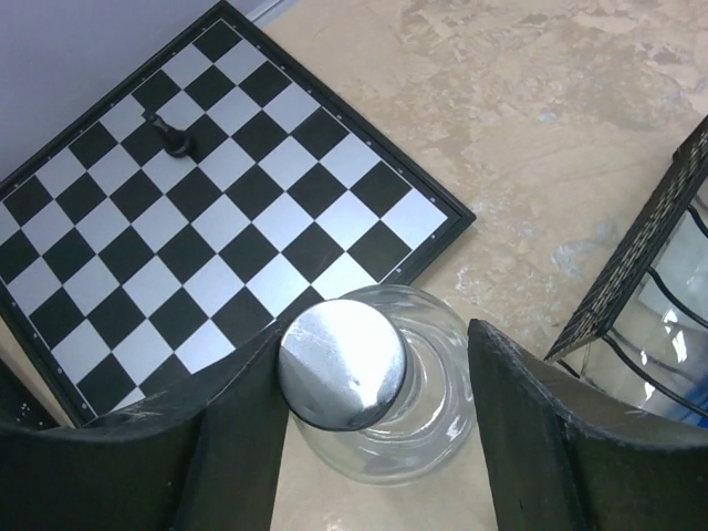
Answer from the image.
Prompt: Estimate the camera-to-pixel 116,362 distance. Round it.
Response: ~37 centimetres.

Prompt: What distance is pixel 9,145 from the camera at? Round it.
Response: ~45 centimetres.

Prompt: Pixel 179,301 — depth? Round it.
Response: ~37 centimetres.

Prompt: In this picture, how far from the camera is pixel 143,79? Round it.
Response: ~44 centimetres.

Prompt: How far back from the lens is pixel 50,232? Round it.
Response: ~41 centimetres.

